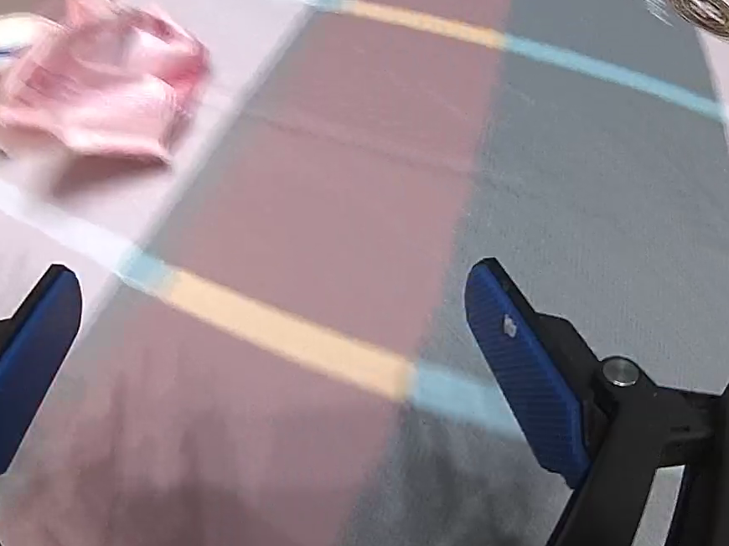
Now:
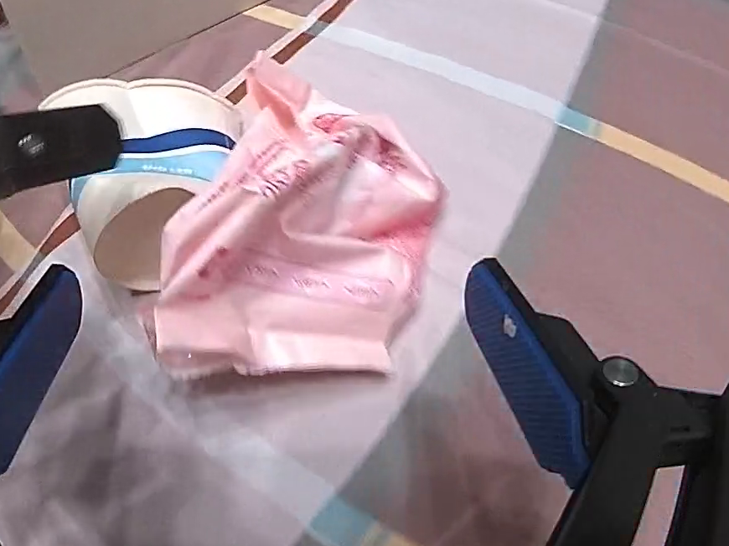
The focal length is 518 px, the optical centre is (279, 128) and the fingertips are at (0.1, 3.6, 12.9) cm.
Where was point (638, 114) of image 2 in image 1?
out of view
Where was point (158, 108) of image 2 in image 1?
[11, 30]
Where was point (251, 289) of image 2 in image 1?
[60, 102]
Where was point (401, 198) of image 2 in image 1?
[171, 54]
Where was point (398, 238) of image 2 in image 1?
[169, 78]
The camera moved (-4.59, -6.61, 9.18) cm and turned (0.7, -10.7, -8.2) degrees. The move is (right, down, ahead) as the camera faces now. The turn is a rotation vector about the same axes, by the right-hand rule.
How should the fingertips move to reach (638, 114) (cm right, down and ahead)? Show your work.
Match in image 1: out of view, so can't triangulate
Depth: about 22.7 cm
Right of the camera: about 19.2 cm
Down from the camera: about -0.7 cm
From the fingertips = (right, down, depth) - fingertips = (19.2, -0.7, 22.7) - (0.1, 3.6, 12.9) = (19.1, -4.3, 9.8) cm
Between the fingers? no
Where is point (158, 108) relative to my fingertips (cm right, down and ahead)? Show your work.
Match in image 1: (11, 30)
Lens distortion: too large to triangulate
Depth: about 21.8 cm
Right of the camera = (x - centre x) * depth / focal length = (158 - 279) * 21.8 / 518 = -5.1 cm
Down from the camera = (y - centre y) * depth / focal length = (108 - 128) * 21.8 / 518 = -0.8 cm
From the fingertips = (right, down, depth) - fingertips = (-5.1, -0.8, 21.8) - (0.1, 3.6, 12.9) = (-5.2, -4.4, 8.9) cm
Between the fingers? no
